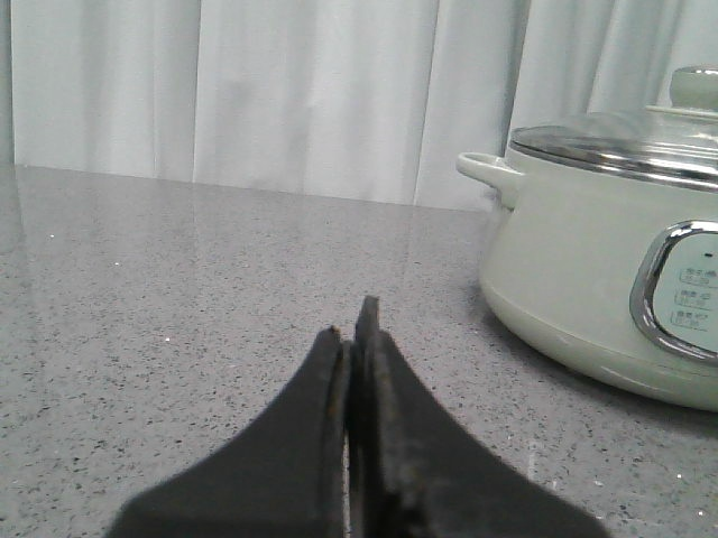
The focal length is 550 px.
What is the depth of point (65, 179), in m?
0.734
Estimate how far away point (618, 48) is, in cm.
71.5
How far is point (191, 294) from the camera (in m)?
0.415
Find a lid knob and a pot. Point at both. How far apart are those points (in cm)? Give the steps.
Lid knob: at (693, 84), depth ≈ 35.5 cm
Pot: at (599, 263), depth ≈ 30.6 cm
Gap across the image ≈ 13.9 cm
Depth gap = 35.5 - 30.6 = 4.9 cm
Distance = √(gap across the image² + depth gap²) = √(13.9² + 4.9²) = 14.7 cm
